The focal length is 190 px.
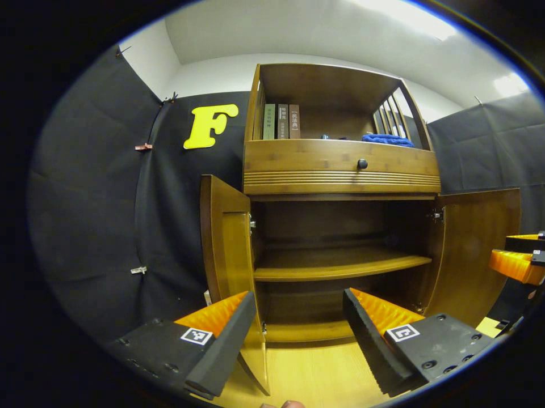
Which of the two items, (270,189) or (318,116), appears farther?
(318,116)

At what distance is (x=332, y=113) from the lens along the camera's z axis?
0.272 m

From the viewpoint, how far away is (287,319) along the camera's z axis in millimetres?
210

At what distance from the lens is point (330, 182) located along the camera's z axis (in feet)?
0.483

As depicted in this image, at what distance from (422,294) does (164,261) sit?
1.384ft

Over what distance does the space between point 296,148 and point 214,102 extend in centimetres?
27.5

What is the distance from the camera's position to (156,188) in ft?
0.953

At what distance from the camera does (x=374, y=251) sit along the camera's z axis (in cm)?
22.2

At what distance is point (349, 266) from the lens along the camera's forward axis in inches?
6.87

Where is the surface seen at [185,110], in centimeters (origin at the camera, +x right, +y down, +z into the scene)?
(-18.8, -21.8, 29.9)

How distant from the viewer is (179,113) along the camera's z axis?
0.298 m

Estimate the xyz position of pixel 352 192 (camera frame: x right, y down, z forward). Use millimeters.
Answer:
(69, -11, 146)

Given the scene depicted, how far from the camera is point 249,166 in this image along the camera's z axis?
15.4 cm

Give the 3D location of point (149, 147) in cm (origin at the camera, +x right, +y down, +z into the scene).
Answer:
(-24.7, -12.5, 28.0)

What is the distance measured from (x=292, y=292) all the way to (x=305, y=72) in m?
0.392

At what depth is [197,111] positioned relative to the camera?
11.85 inches

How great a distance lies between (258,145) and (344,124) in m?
0.206

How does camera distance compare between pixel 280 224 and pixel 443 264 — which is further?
pixel 280 224

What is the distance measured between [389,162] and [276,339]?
0.851 feet

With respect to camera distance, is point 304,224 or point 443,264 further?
point 304,224

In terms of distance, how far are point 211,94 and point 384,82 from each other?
327 mm
